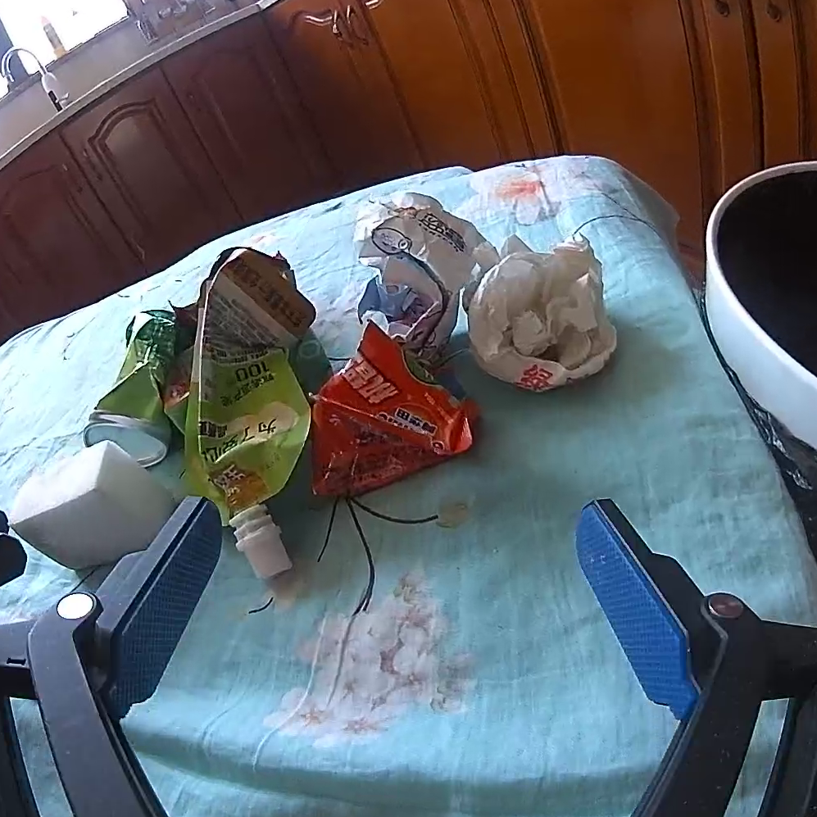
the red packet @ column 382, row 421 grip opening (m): 0.047
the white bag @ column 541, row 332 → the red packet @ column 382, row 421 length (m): 0.066
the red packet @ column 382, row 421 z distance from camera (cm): 17.9
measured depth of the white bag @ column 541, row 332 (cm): 17.8
